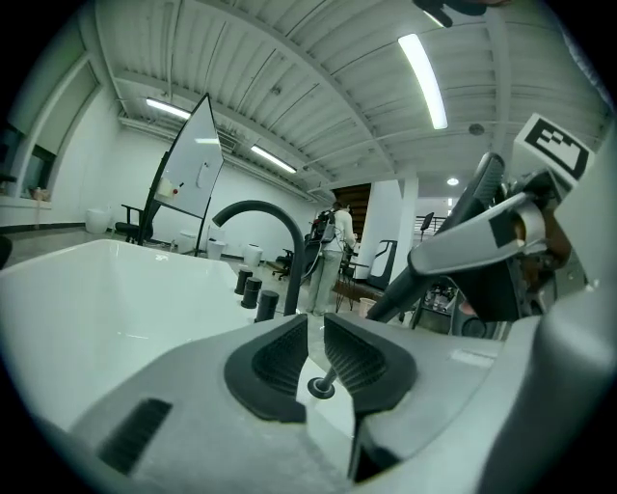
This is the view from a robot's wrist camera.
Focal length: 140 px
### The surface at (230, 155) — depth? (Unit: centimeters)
301.4 centimeters

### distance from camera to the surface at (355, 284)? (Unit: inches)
115.3 inches

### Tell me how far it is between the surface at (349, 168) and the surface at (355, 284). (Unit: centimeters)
270.8 centimeters

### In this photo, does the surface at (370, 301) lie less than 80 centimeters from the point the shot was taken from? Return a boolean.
false

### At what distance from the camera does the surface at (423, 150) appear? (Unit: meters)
1.939 meters

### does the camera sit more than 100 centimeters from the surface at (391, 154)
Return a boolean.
true

